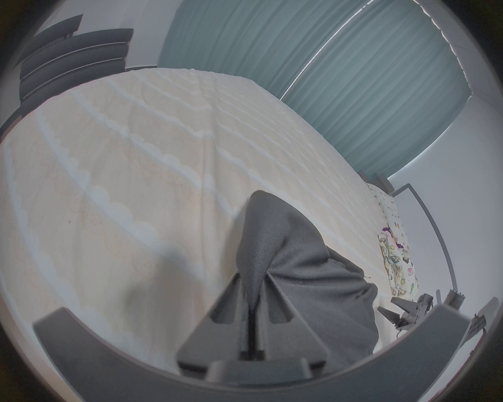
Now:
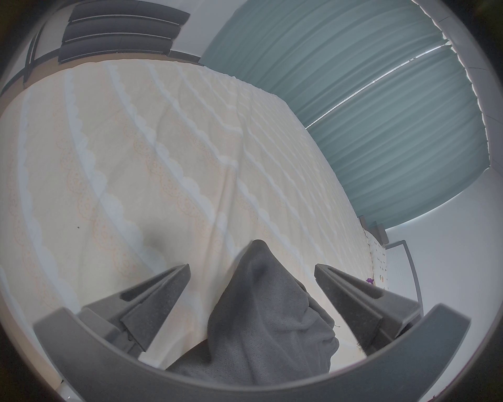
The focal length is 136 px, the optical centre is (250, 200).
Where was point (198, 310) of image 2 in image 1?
[204, 278]
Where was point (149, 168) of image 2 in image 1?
[128, 155]
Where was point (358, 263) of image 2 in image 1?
[369, 213]
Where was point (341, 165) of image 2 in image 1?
[325, 127]
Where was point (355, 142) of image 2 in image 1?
[332, 100]
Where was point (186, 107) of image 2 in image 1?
[151, 102]
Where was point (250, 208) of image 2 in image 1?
[237, 170]
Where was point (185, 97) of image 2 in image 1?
[148, 94]
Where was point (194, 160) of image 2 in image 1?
[169, 139]
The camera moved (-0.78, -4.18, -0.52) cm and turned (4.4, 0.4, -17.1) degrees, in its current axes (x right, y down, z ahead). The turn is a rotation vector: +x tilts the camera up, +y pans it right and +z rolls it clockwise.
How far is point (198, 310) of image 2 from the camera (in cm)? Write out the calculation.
Match in image 1: (204, 278)
Lens distortion: too large to triangulate
Depth by eye ≈ 9.6 cm
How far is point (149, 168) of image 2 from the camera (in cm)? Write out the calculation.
Match in image 1: (128, 155)
Lens distortion: too large to triangulate
Depth by eye ≈ 11.7 cm
